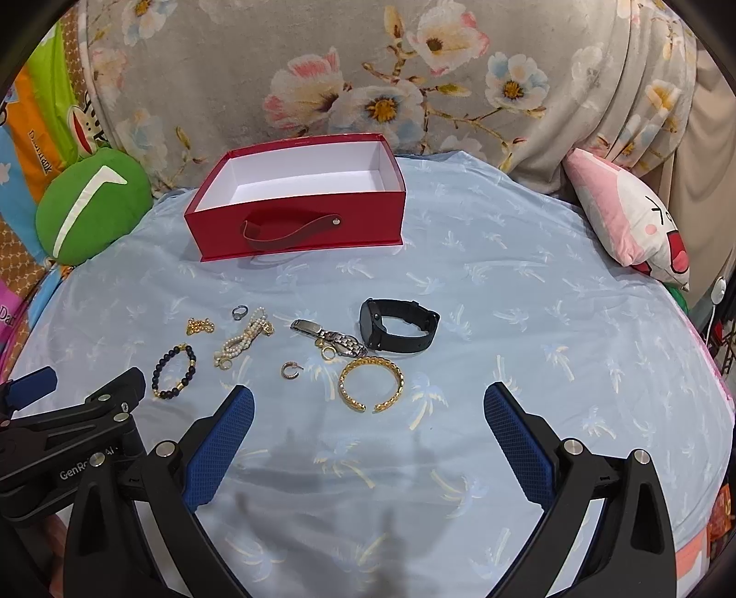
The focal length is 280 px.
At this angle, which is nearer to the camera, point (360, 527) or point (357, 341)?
point (360, 527)

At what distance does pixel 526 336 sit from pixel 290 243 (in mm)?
326

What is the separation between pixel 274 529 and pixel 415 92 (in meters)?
0.726

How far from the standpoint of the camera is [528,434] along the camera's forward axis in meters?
0.073

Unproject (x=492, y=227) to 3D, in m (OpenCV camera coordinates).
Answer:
(0.230, -0.152, 0.484)

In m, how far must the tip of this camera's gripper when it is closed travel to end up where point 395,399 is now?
0.130

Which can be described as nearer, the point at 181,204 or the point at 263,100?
the point at 263,100

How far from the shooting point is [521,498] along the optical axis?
0.576 feet

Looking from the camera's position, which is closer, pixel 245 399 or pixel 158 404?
pixel 245 399

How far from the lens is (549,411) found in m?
0.233

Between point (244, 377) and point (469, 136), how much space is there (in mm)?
678

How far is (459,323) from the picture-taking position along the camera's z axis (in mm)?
317

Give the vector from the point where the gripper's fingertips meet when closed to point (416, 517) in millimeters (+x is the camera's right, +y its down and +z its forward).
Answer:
(35, 123, 44)

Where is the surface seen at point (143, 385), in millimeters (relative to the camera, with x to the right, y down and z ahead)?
(-130, 44, 121)

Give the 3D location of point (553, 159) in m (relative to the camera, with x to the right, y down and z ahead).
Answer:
(0.461, -0.376, 0.533)

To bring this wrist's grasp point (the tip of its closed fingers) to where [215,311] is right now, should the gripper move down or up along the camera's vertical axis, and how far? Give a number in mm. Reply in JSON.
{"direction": "up", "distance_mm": 34}

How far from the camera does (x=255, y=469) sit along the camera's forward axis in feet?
0.642

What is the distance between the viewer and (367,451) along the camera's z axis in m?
0.214

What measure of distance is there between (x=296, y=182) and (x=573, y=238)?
0.601 meters

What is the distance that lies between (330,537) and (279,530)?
40 millimetres

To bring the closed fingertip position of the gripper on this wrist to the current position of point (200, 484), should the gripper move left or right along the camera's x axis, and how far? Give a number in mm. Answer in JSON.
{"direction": "left", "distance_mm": 50}

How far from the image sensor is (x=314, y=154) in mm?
519

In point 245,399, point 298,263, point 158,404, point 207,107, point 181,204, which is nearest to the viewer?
point 245,399

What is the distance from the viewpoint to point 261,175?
21.17 inches

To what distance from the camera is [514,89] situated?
1.442 ft

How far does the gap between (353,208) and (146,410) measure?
359 mm

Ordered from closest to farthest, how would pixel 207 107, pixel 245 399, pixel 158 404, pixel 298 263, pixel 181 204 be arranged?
pixel 245 399 < pixel 158 404 < pixel 298 263 < pixel 207 107 < pixel 181 204
